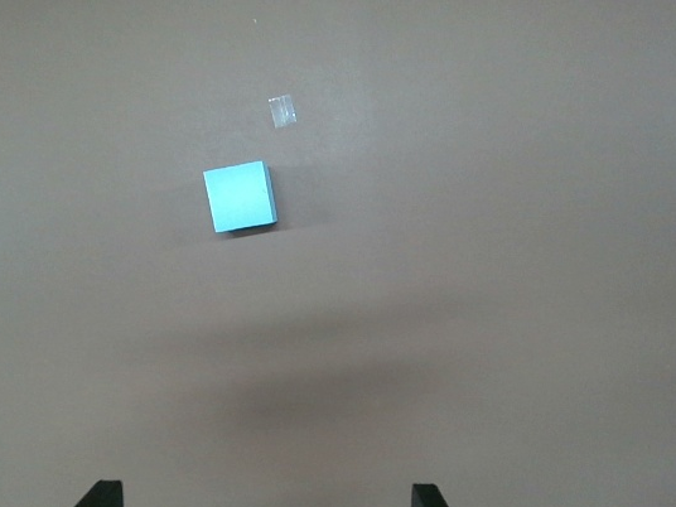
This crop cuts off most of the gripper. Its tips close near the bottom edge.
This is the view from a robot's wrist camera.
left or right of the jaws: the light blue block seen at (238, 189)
left
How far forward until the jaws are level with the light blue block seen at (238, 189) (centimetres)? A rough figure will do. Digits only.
35
